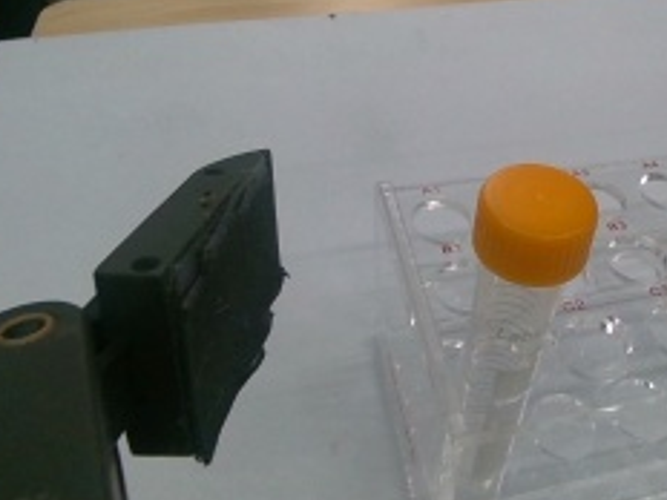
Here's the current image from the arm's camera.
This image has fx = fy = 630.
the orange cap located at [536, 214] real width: 2 centimetres
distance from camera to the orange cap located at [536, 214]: 11 centimetres
